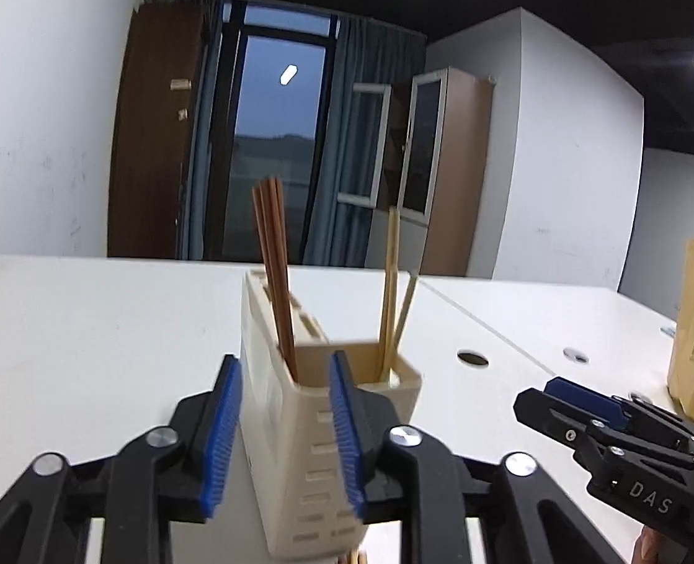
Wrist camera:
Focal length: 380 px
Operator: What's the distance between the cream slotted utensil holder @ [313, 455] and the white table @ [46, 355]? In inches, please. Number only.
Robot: 16.5
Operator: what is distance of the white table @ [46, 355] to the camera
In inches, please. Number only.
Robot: 14.9
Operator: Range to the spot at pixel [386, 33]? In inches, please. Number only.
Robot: 111.0
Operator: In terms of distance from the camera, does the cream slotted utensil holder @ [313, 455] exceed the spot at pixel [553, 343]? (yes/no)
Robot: No.
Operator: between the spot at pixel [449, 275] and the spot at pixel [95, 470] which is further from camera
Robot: spot at pixel [449, 275]
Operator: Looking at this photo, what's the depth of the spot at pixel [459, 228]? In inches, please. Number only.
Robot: 93.3
